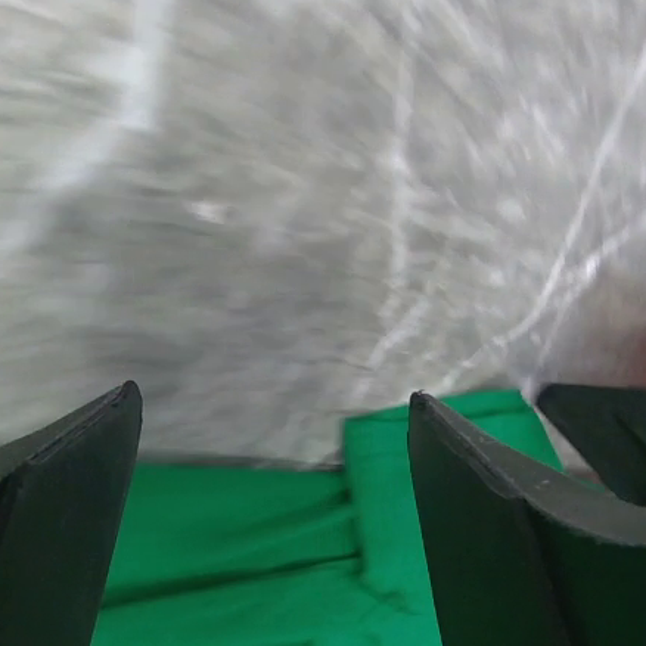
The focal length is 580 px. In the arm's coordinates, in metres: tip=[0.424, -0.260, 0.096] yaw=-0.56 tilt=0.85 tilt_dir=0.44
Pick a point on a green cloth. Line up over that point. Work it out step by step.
Green cloth: pixel (257, 577)
Spot straight below the gripper: (169, 345)
Offset right in the picture ≈ 0.032 m
Offset up in the picture ≈ -0.103 m
Picture right, in the arm's axes = (cos(yaw), sin(yaw)) = (cos(-0.56), sin(-0.56)) = (0.847, -0.531)
Picture up, in the arm's axes = (-sin(yaw), cos(yaw)) = (0.531, 0.847)
Move = offset right × picture right + offset up × picture up = 0.032 × (0.847, -0.531) + (-0.103) × (0.531, 0.847) = (-0.028, -0.104) m
New position = tip + move = (0.424, -0.260) + (-0.028, -0.104) = (0.396, -0.364) m
Length of the move = √((-0.028)² + (-0.104)²) = 0.108 m
Lined up already (within 0.02 m)? 0.108 ≥ 0.02, so no
